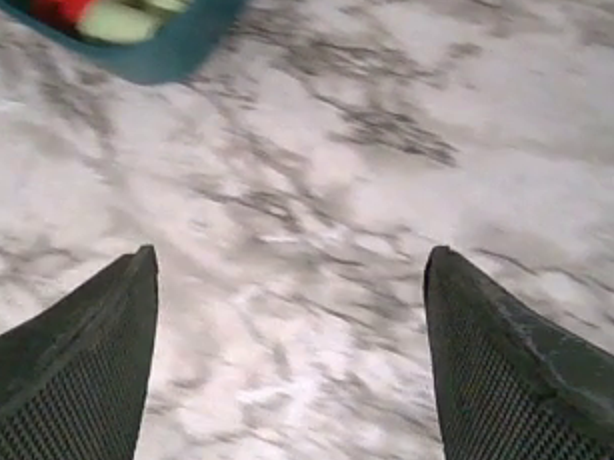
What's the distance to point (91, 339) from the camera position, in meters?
0.104
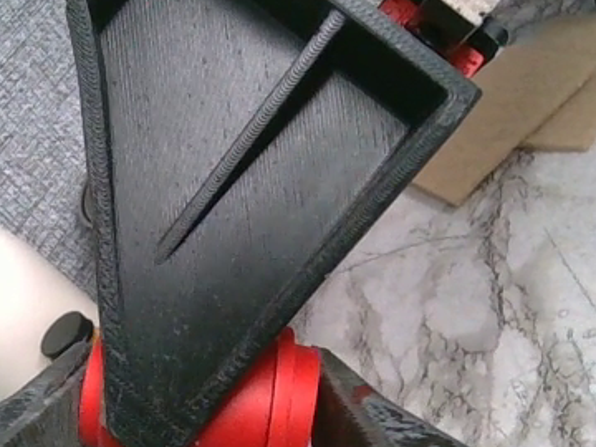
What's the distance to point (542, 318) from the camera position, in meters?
0.410
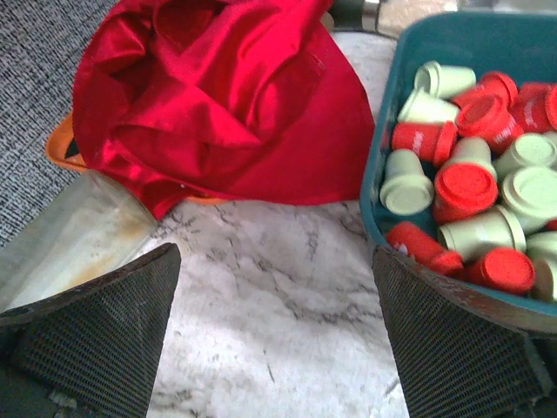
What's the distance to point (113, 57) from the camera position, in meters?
0.305
